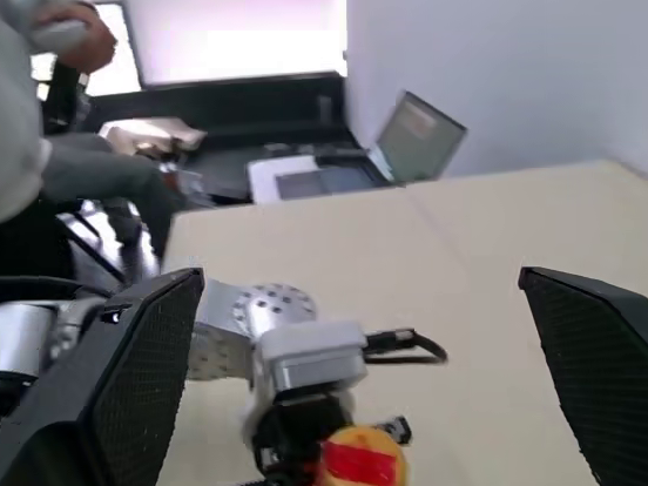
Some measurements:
Distance, the point at (558, 306) to the point at (330, 478)?
[A] 102 mm
[B] 48 mm
[A]
So how far away from us is the cap near (359, 472) in this picture?
[A] 154 mm
[B] 240 mm
[C] 98 mm
[A]
If I'm looking through this camera, how far away is the point at (557, 306)?
[A] 139 mm
[B] 91 mm
[B]
camera distance: the point at (242, 344) less than the point at (585, 398)?
[A] Yes
[B] No
[B]
Tell me the distance from the camera to the point at (558, 306).
[A] 43 mm
[B] 91 mm
[B]
